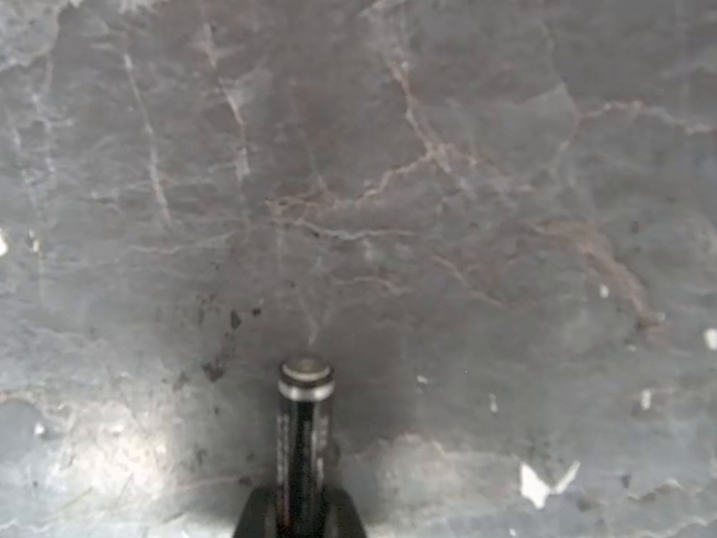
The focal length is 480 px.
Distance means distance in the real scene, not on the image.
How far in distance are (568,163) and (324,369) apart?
0.06 metres

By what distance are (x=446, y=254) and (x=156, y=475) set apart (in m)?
0.07

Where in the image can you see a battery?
(305, 437)

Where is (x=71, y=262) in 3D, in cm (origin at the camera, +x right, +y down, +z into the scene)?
(-5.2, -0.1, 8.0)

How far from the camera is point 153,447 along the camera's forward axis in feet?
0.30

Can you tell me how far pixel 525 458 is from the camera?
10.2cm

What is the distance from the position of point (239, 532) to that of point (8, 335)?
53mm

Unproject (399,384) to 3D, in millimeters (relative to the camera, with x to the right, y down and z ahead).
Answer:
(7, 20, 94)

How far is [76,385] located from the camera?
86 mm

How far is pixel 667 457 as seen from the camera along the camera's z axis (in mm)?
106

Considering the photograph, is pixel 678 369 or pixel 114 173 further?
pixel 678 369

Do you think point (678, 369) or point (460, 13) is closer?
point (460, 13)

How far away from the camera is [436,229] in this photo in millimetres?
87

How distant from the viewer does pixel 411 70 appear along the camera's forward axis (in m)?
0.08

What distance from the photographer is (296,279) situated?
86mm

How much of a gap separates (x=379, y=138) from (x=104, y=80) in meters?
0.05

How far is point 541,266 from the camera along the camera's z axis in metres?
0.09
